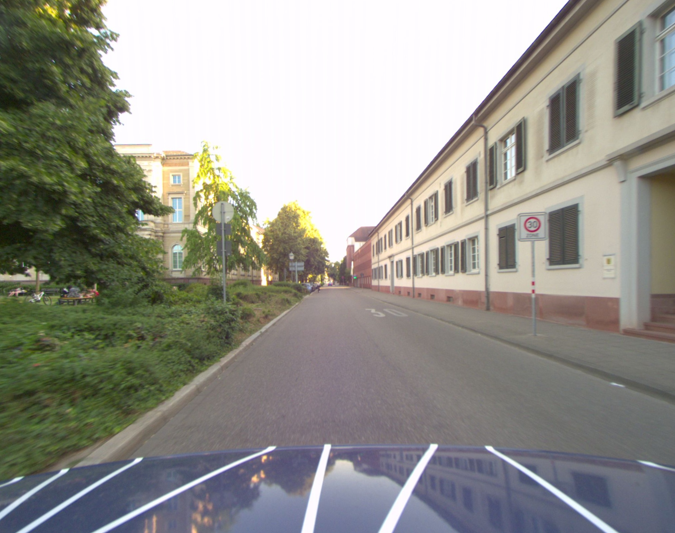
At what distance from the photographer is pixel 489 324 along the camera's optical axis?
10.5 meters

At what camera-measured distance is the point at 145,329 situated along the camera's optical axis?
5.84 meters

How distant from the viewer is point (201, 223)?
43.5 meters

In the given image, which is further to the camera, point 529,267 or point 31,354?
point 529,267

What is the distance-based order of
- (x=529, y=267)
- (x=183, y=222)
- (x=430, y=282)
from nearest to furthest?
1. (x=529, y=267)
2. (x=430, y=282)
3. (x=183, y=222)

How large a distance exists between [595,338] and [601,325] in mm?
407

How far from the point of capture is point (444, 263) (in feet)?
60.2

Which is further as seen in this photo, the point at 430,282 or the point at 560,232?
the point at 430,282

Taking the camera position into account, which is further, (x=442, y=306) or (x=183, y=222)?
(x=183, y=222)

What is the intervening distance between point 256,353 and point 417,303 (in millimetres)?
15236

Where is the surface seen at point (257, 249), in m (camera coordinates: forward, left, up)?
(36.12, 9.34, 1.83)

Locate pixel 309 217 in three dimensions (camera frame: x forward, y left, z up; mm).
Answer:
(70700, 6464, 10814)

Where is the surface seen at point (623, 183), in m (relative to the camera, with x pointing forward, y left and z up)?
(7.39, -6.38, 1.83)

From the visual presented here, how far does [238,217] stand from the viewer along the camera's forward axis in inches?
1346

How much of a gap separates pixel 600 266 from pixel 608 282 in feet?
1.53

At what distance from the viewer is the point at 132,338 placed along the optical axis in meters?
5.43

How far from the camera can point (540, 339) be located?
7.86m

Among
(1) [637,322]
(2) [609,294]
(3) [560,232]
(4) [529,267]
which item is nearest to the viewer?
(1) [637,322]

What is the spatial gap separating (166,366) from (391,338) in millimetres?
6076

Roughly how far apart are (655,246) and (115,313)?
475 inches

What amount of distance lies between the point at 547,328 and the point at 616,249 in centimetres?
283

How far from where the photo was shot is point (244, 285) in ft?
78.5

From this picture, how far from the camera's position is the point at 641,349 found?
6.37m
